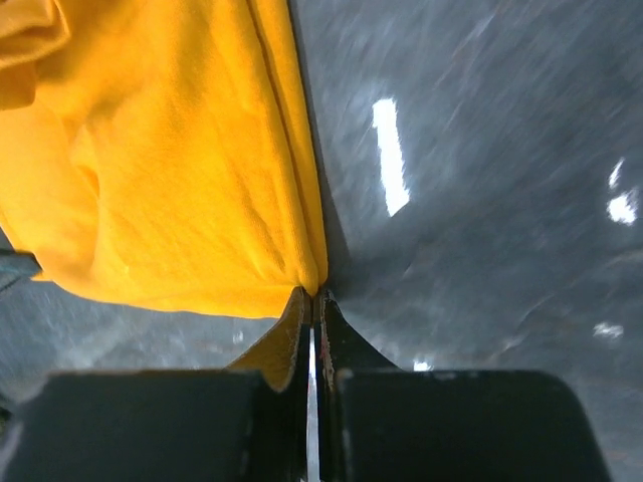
(1) How much distance lies between point 477,209 and point 401,258, point to point? [m]
Solution: 0.030m
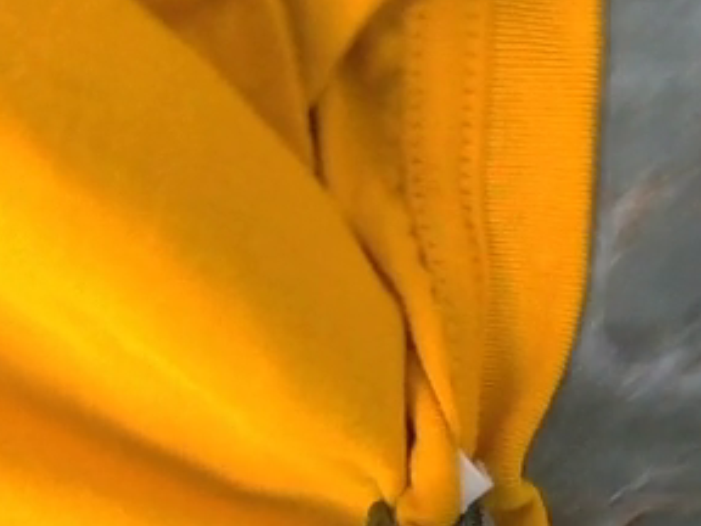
(2) How much distance lies between point 169,137 and point 424,225, point to point? [m]
Solution: 0.038m
